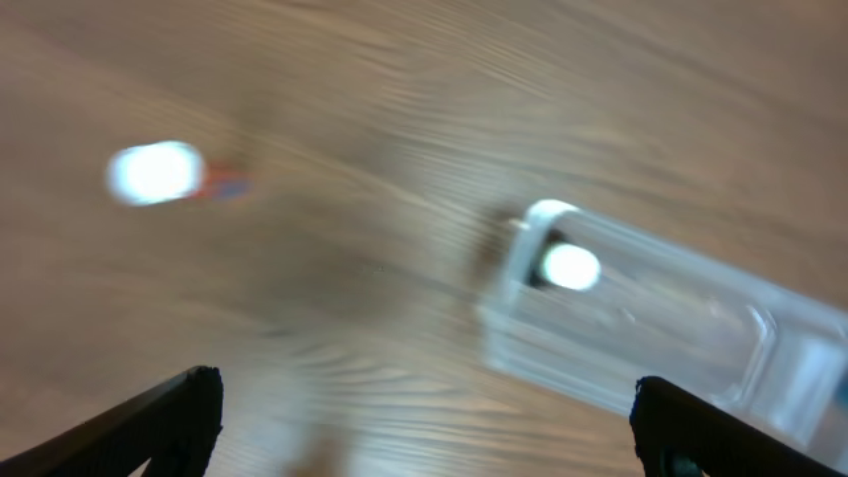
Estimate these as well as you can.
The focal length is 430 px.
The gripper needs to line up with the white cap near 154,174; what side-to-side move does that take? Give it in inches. Best guess: 6.2 in to the left.
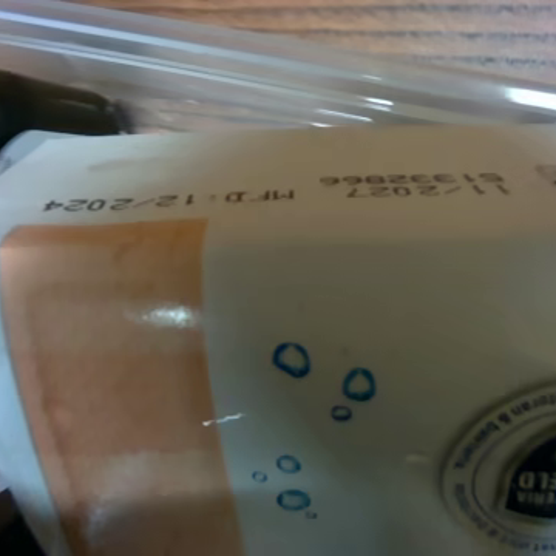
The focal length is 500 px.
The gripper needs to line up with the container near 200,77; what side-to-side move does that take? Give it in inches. Best guess: 1.7 in to the left.
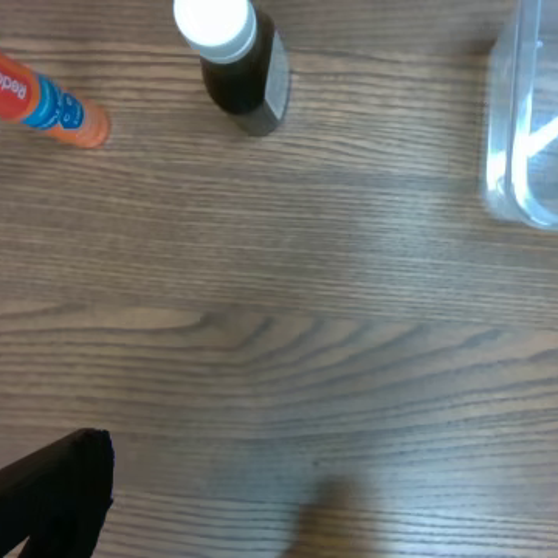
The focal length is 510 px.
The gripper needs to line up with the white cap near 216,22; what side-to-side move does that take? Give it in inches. Best guess: 2.1 in to the left.
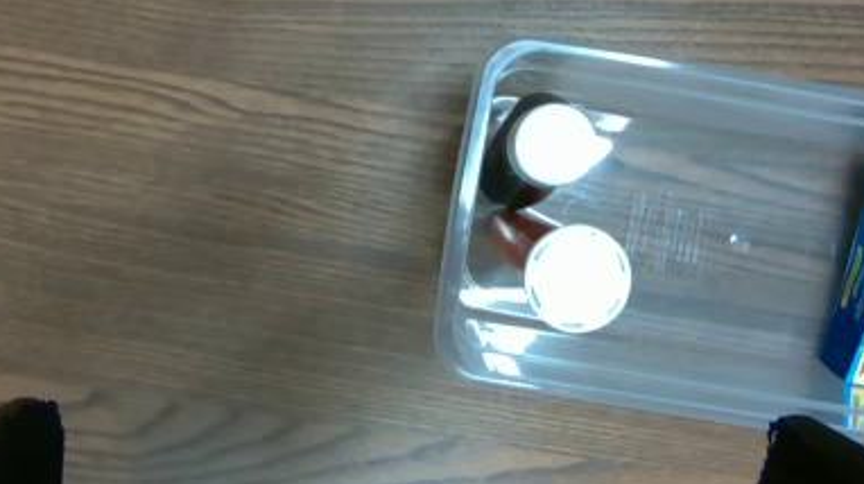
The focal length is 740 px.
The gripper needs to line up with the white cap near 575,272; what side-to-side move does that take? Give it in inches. Best guess: 2.1 in to the right.
